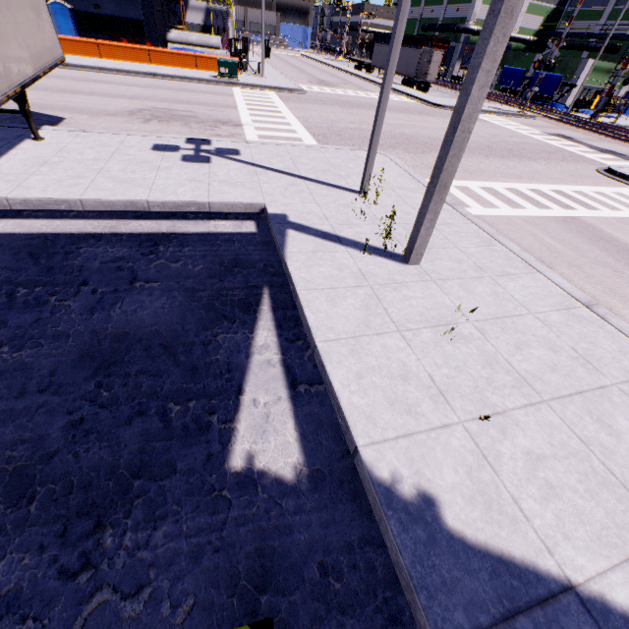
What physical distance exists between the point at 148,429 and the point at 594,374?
5.91 meters

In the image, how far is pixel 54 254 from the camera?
589cm

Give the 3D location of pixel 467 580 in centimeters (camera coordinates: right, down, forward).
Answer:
(119, 206, 244)

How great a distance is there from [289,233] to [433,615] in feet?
18.8

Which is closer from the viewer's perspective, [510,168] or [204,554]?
[204,554]

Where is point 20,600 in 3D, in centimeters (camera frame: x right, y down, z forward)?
(-256, 249, 273)

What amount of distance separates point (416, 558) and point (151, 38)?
4057cm

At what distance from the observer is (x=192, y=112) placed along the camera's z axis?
14.6 metres

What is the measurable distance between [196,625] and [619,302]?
8.56 m

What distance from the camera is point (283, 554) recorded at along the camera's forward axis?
319 cm

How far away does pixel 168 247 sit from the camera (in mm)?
6488

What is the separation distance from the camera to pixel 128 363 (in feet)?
14.7

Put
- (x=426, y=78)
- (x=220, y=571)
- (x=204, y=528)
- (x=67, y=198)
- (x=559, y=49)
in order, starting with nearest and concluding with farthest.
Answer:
(x=220, y=571) < (x=204, y=528) < (x=67, y=198) < (x=426, y=78) < (x=559, y=49)

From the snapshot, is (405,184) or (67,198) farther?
(405,184)

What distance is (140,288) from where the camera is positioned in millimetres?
5555

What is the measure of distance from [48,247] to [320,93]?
82.8 feet

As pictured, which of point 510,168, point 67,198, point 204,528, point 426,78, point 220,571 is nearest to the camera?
point 220,571

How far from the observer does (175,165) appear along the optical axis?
845 centimetres

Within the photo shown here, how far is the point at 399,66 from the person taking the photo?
38.2 m

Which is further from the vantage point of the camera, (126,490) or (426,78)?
(426,78)

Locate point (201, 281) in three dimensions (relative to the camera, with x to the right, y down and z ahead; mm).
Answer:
(-2108, -617, 5891)

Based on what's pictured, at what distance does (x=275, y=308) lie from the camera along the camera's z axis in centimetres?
566

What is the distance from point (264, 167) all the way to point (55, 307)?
255 inches
